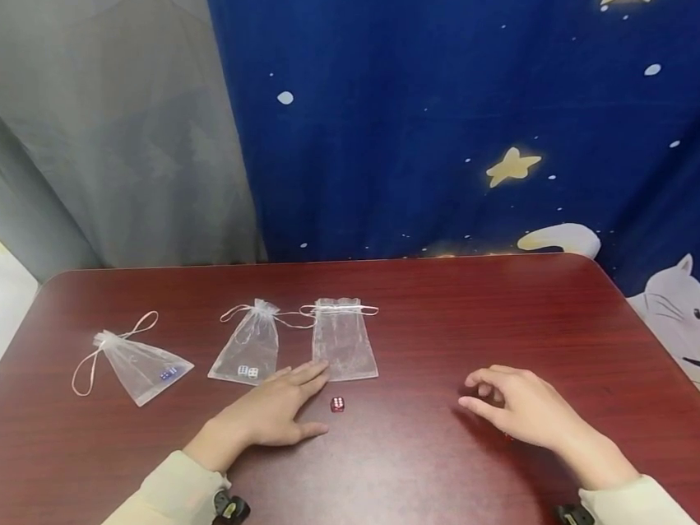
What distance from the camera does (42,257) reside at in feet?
2.004

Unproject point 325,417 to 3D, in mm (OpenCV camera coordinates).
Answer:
(-32, 228, 505)

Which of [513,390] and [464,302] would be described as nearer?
[513,390]

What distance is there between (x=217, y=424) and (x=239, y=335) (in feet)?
0.502

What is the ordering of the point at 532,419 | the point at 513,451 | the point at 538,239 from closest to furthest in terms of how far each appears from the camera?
the point at 532,419 → the point at 513,451 → the point at 538,239

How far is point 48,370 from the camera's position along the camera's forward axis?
1.674 feet

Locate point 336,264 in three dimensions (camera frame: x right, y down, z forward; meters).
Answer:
(-0.027, 0.004, 0.720)

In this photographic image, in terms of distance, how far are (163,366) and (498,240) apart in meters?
0.599

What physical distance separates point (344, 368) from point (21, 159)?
60.9 centimetres

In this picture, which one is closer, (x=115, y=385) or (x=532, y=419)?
(x=532, y=419)

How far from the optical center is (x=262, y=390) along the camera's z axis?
1.537 ft

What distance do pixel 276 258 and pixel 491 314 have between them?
0.382 meters

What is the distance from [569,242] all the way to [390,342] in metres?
0.397

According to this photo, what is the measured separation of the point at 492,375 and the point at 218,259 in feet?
1.578

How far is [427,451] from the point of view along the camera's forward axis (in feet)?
1.599

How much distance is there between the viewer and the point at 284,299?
642 mm

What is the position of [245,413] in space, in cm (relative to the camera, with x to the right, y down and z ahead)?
(-11.9, 19.0, 42.4)

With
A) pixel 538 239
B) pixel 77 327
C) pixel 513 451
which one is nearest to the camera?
pixel 513 451

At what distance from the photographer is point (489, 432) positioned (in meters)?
0.511

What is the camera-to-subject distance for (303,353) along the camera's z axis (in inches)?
24.07

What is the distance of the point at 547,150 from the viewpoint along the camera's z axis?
58.5 centimetres

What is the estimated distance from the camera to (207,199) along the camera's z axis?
0.591m

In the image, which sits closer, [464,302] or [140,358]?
[140,358]
